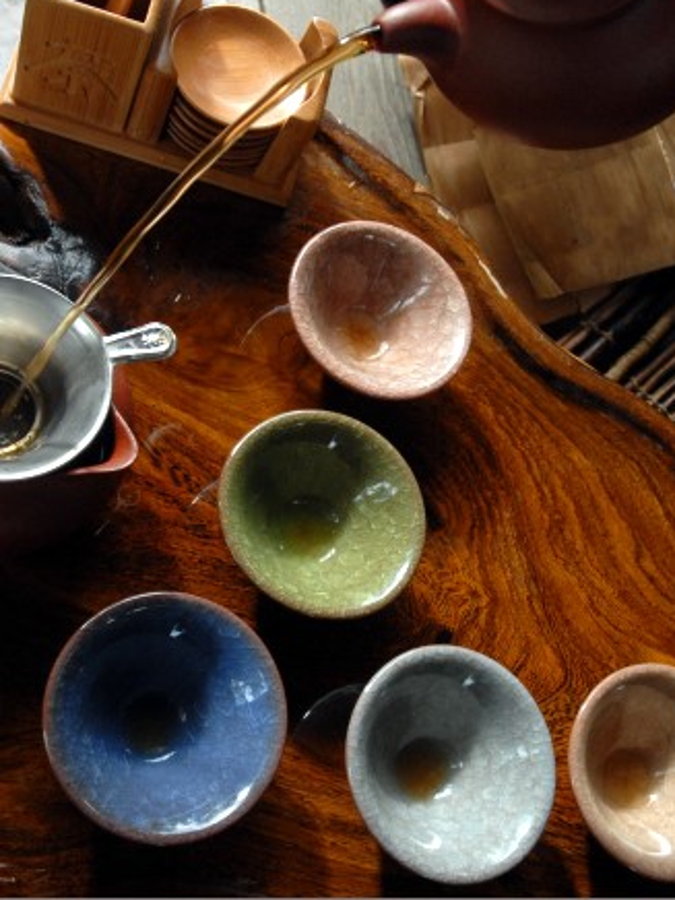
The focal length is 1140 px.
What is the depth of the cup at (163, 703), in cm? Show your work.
Edges: (163, 592), (163, 846)
Physical span ≈ 8.7 cm
Span in pixels = 846 - 592 = 254 px
Depth = focal length * physical span / span in pixels = 1140 * 8.7 / 254 = 39.0 cm
